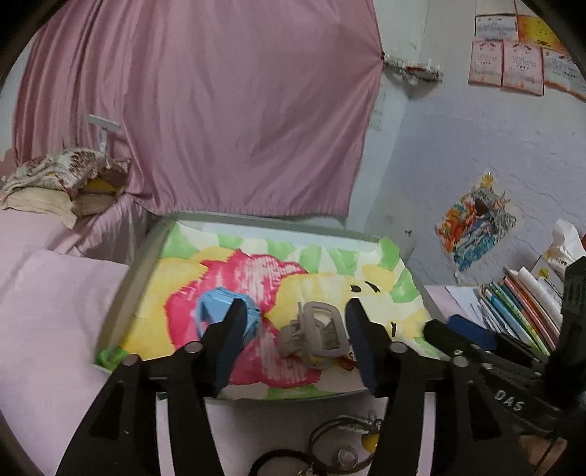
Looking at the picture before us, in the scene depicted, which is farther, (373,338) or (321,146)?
(321,146)

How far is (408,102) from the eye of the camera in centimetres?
98.7

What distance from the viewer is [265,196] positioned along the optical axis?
3.879 feet

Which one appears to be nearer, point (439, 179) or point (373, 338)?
point (373, 338)

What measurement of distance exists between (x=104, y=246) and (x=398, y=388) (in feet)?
3.437

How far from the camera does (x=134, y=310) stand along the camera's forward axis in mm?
176

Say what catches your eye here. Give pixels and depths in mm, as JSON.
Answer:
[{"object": "blue watch", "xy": [216, 311], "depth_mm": 179}, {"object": "grey tray", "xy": [136, 278], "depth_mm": 192}]

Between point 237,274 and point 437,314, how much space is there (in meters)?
0.259

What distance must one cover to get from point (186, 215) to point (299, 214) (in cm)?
98.5

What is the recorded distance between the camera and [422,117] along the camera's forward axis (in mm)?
903

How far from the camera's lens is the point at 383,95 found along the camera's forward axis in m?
0.961

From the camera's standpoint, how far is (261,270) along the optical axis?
28.2cm

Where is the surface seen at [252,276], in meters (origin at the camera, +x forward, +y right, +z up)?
(0.268, -0.051, -0.036)

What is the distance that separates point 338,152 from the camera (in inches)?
42.90

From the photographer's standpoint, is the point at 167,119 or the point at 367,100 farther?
the point at 367,100

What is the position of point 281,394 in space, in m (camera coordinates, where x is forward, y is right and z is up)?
(0.133, -0.009, -0.104)

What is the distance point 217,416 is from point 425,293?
28.4cm

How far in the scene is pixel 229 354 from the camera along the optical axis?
0.269ft
